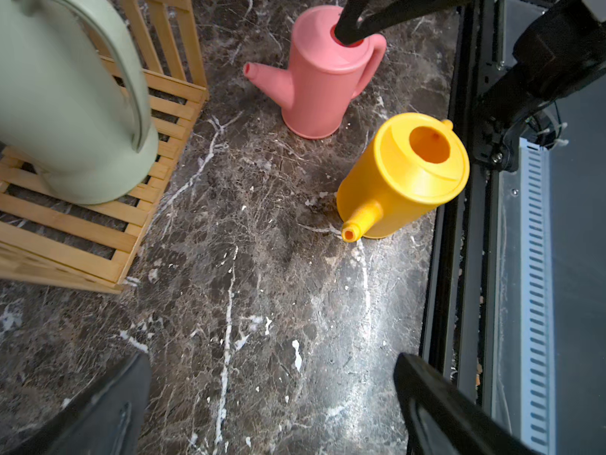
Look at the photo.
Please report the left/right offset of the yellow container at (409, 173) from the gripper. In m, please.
Right 0.128 m
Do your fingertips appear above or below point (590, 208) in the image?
Below
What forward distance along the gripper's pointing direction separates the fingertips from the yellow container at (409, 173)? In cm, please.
16.5 cm
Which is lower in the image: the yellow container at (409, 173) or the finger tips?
The finger tips
